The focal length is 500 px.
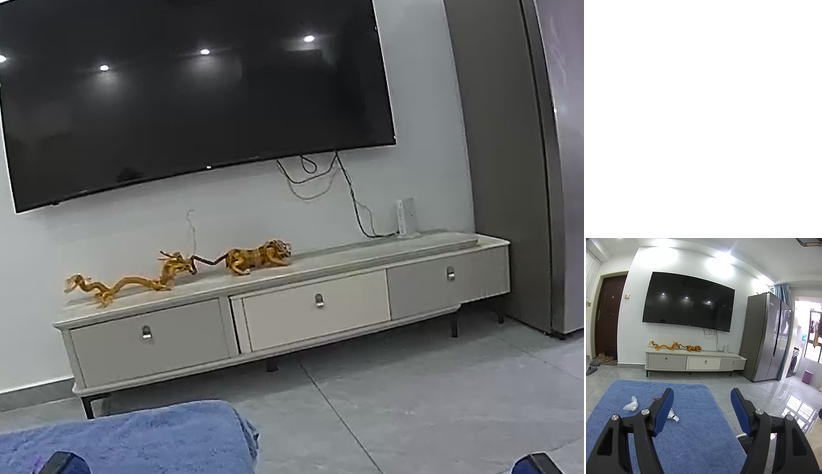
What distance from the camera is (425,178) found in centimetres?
222.3

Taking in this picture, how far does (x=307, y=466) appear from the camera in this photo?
4.177 feet

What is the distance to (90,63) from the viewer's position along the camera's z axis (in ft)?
5.79

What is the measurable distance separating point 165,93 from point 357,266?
100.2 centimetres

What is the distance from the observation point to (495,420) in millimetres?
1333

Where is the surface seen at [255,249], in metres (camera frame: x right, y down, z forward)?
(-0.144, 0.050, 1.951)

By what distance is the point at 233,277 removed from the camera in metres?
1.88

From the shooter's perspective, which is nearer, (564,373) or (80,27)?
(564,373)

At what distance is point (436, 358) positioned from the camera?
1834 millimetres

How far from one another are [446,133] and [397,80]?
33.6cm

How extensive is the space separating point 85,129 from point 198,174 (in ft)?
1.60

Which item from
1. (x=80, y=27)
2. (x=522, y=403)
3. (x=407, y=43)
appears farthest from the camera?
(x=407, y=43)

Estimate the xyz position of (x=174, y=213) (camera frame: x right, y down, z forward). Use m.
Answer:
(-0.472, -0.101, 1.972)

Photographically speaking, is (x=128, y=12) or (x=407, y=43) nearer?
(x=128, y=12)

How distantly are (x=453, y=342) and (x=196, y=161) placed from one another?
4.169 ft

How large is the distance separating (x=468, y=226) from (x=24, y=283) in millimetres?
2026

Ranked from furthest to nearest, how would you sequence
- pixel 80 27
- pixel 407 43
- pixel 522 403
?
pixel 407 43
pixel 80 27
pixel 522 403

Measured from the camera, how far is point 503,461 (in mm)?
1132

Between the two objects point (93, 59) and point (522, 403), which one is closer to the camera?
point (522, 403)

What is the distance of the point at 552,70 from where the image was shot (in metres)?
1.62

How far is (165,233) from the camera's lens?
1973 mm

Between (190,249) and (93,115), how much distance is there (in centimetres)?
67.6

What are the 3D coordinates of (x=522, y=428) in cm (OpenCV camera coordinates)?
(67.1, 53.5, 125.3)
